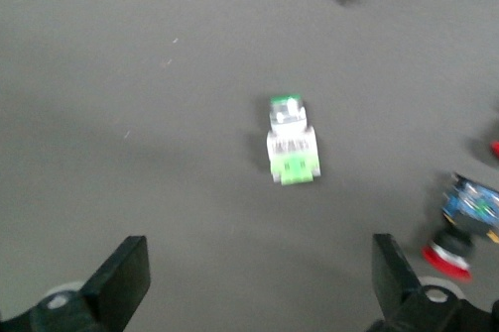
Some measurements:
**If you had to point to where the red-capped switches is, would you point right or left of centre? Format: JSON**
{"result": "right"}

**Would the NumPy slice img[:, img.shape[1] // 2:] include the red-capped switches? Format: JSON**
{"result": "yes"}

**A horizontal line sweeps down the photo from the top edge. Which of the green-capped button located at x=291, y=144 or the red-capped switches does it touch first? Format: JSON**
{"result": "the green-capped button"}

